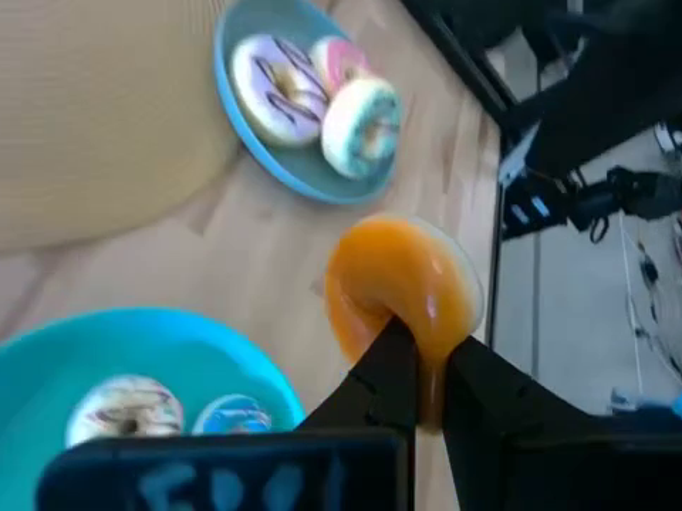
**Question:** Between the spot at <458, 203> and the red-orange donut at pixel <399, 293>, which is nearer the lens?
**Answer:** The red-orange donut at pixel <399, 293>.

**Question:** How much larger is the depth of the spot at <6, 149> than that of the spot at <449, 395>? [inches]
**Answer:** 6.2 in.

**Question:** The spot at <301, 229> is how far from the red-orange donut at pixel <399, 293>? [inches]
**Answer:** 10.4 in.

